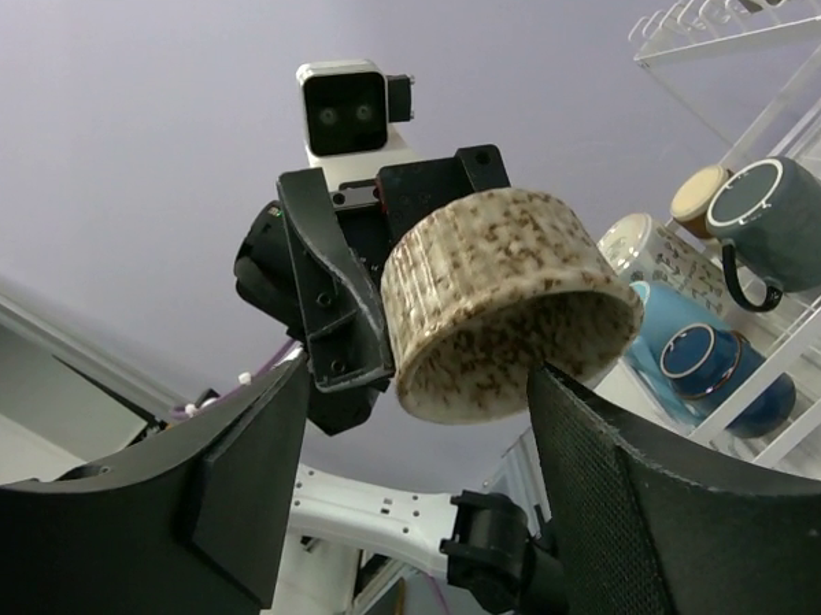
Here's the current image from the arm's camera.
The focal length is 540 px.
(1) To slide the dark grey mug located at 776,221 away from the white mug located at 639,248, which way do I push it, left or right, from the camera's view?
Solution: right
(2) If you extend the line from the white mug located at 639,248 through the dark grey mug located at 776,221 beyond the dark grey mug located at 776,221, does it keep heading right or left horizontally?
Solution: right
(3) Leaving out the nearer of the tan speckled cup located at 499,286 and the dark grey mug located at 776,221 to the camera, is the dark grey mug located at 776,221 the one left?
Solution: yes
(4) Should the photographer's focus distance for the tan speckled cup located at 499,286 be set farther or nearer compared with that for the white mug located at 639,248?
Solution: nearer
(5) In which direction, right or left, would the light blue cup located at 670,312 travel across the frame if it were brought toward the middle?
Solution: left
(6) In a mirrored copy of this image, which would be further right, the light blue cup located at 670,312 or the tan speckled cup located at 499,286?
Solution: the tan speckled cup
